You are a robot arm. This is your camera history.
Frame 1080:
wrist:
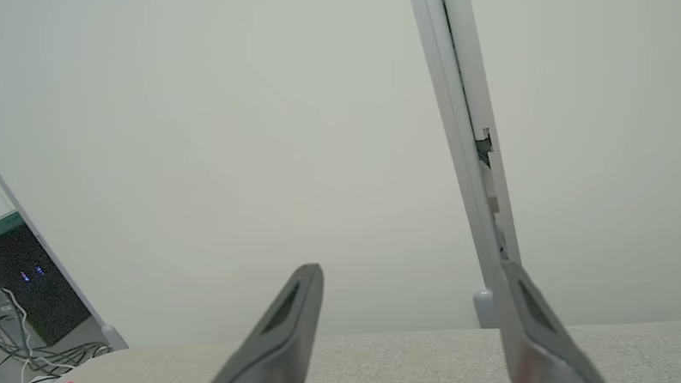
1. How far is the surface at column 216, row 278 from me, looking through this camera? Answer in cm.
88.1 centimeters
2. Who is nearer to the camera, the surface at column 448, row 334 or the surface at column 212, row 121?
the surface at column 448, row 334
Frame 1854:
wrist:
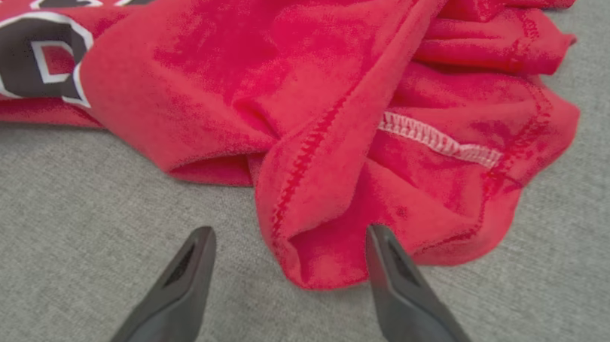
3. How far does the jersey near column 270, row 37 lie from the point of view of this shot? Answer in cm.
13.7 centimeters
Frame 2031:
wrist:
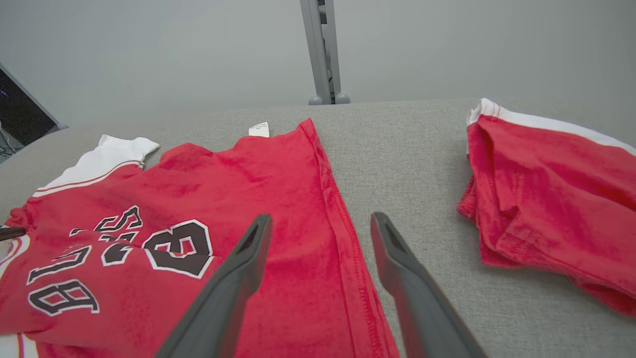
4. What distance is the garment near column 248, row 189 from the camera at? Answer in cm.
24.6 centimeters
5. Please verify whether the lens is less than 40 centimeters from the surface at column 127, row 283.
yes
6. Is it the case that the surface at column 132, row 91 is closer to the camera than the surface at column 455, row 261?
no
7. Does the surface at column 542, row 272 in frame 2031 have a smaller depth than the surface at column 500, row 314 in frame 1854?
no
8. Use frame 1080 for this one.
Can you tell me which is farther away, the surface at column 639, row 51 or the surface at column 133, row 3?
the surface at column 133, row 3
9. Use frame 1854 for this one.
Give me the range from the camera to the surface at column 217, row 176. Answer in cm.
13.1 centimeters
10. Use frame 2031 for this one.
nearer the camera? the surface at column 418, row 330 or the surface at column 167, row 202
the surface at column 418, row 330
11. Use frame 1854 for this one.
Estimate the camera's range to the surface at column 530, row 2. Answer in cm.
17.6 centimeters
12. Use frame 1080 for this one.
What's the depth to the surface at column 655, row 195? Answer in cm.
50.4 centimeters
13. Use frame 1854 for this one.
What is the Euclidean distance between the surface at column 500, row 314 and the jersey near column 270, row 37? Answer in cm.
11.8 centimeters
